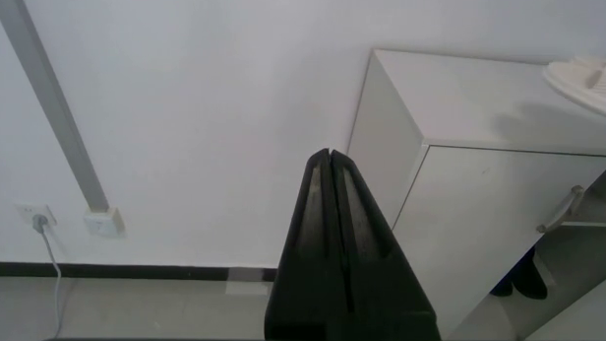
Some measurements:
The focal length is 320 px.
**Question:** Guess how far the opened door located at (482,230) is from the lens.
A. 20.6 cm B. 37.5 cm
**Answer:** B

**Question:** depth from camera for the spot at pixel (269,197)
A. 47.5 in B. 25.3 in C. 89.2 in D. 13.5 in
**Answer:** B

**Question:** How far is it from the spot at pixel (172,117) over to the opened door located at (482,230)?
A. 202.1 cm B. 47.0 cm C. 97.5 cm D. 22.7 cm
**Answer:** B

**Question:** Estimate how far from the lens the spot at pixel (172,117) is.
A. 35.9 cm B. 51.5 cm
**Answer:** B

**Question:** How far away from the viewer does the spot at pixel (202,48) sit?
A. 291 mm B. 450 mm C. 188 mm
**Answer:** B

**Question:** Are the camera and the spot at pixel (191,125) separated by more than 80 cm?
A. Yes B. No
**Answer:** B

